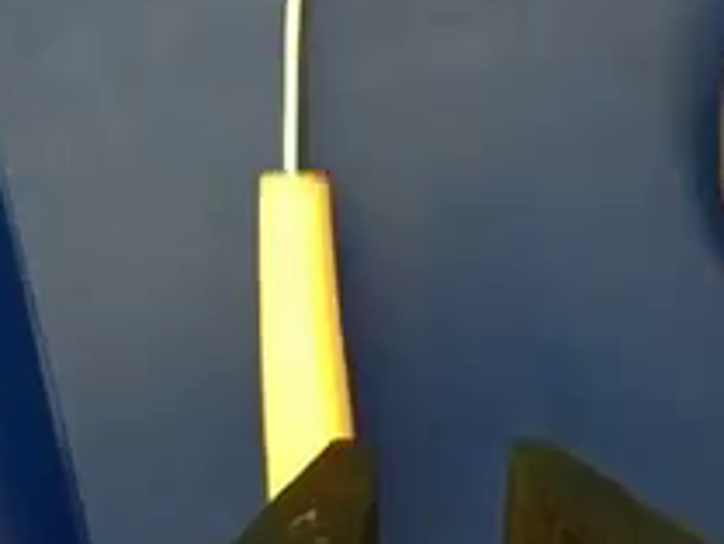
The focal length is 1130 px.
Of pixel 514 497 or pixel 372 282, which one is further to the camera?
pixel 372 282

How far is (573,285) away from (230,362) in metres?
0.048

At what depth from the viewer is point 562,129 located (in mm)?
151

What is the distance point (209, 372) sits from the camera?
0.154 m

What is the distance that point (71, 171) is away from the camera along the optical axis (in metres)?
0.155

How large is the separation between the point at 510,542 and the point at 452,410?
0.054m

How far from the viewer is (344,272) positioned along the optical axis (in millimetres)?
153

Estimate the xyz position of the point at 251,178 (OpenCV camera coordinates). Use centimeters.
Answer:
(-1.5, -1.3, 15.3)

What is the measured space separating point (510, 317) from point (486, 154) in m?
0.022

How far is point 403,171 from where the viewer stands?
15.2 centimetres

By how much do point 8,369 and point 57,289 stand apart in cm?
1.3

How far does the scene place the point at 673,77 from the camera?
0.150m

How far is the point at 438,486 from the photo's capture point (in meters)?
0.153

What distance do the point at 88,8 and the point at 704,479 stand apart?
0.105m

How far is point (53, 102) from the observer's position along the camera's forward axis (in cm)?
15.5

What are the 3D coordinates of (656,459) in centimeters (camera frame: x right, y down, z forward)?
(3.9, 2.5, 15.1)

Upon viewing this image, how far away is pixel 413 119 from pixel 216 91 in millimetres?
27

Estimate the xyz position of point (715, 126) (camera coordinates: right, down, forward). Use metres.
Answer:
(0.046, -0.019, 0.149)

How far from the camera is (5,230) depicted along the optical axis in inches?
6.09
